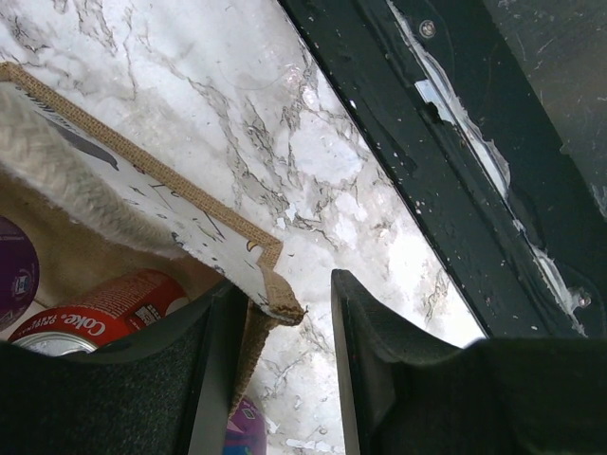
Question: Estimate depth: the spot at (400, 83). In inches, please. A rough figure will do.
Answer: approx. 11 in

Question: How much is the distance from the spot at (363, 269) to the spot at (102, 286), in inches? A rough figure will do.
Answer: approx. 7 in

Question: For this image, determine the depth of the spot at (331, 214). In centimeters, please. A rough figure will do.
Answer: approx. 27 cm

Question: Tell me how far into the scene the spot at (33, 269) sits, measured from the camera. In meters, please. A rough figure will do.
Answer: approx. 0.19 m

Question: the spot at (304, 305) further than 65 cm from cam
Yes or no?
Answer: no

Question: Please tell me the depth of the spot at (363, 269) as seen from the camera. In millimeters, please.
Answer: approx. 278 mm

